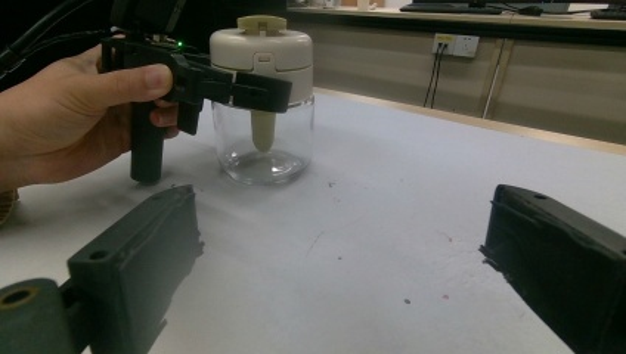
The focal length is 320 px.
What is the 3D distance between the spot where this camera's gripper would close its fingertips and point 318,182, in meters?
0.168

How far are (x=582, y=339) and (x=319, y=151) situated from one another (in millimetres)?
278

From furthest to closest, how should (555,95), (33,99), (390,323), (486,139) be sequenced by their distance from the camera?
(555,95) → (486,139) → (33,99) → (390,323)

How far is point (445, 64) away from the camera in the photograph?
137.3 cm

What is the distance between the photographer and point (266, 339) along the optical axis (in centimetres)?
15.3

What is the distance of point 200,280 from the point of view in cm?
18.4

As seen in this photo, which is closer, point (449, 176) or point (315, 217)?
point (315, 217)

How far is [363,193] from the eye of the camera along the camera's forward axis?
0.263m

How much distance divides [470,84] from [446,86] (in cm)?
9.6

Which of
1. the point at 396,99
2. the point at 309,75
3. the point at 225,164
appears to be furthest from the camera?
the point at 396,99

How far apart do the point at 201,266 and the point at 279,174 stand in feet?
0.337

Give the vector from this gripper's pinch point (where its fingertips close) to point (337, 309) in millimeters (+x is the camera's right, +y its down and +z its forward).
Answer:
(4, 63, 56)

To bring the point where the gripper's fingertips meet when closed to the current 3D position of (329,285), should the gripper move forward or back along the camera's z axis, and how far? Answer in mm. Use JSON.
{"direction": "forward", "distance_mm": 69}

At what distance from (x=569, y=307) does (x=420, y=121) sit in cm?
36.2

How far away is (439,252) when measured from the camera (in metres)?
0.204

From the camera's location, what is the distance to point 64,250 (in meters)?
0.205

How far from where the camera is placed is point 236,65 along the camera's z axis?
22.4 cm

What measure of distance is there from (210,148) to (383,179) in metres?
0.181

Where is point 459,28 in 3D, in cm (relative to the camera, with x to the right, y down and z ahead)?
(59.3, -59.6, 128.3)

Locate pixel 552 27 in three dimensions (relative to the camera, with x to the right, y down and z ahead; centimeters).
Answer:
(86.0, -53.5, 114.0)

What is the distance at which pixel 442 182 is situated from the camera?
0.279m

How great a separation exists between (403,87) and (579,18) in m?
0.651

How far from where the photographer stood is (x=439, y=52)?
134.7 centimetres

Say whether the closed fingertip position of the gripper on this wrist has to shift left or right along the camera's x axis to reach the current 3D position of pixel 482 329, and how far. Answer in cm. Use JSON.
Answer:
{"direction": "right", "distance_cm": 7.5}

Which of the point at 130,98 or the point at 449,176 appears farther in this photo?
the point at 449,176

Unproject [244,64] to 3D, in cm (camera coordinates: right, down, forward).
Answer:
(-4.7, -7.8, 22.3)

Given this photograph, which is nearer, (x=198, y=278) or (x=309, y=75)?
(x=198, y=278)
